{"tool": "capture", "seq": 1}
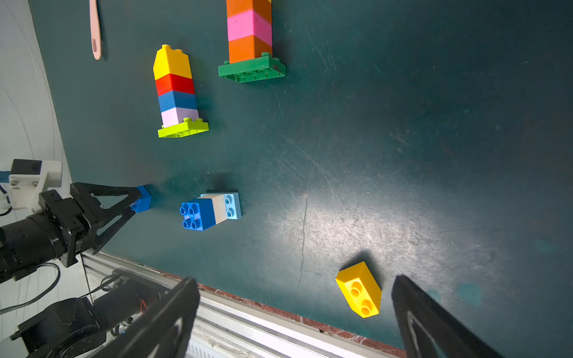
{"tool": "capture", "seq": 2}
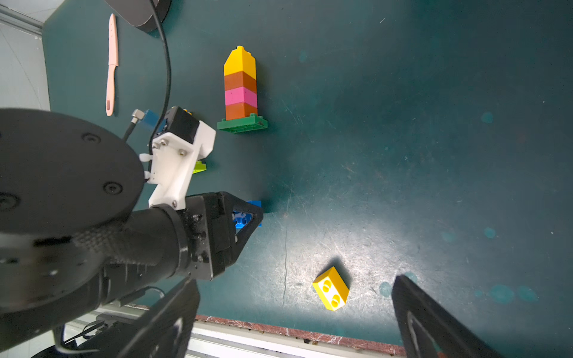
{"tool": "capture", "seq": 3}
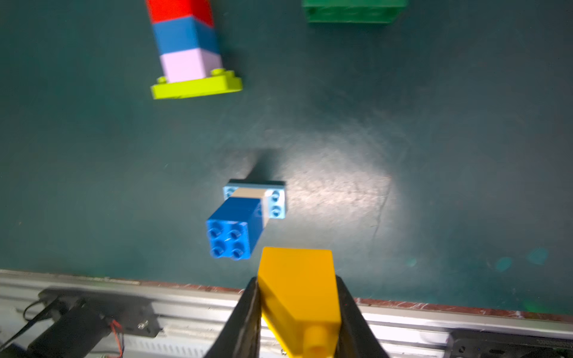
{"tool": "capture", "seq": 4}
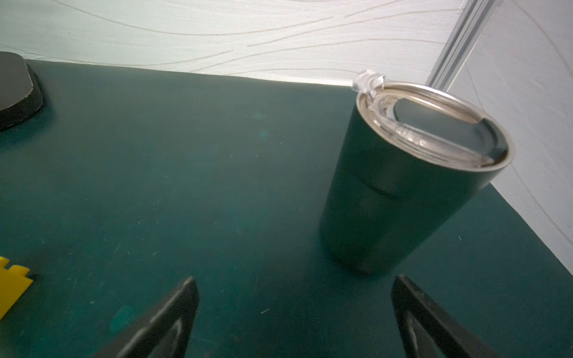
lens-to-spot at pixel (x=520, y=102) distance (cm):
27.9
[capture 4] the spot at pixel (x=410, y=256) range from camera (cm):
19.4
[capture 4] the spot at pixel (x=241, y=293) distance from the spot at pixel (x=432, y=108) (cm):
18.8
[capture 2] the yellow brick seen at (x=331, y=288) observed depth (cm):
22.6
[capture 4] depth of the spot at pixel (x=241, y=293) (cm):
15.9
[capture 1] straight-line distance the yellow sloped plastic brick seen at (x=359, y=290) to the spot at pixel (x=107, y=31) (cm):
55.0
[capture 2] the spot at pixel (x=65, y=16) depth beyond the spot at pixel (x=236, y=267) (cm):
22.6
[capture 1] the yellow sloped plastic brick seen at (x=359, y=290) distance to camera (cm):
17.6
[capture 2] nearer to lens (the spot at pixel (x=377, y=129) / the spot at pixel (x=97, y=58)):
spot at pixel (x=377, y=129)
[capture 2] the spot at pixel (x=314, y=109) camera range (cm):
26.0
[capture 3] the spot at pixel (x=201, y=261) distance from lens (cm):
26.4
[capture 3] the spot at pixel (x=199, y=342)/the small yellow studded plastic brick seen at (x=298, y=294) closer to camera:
small yellow studded plastic brick seen at (x=298, y=294)
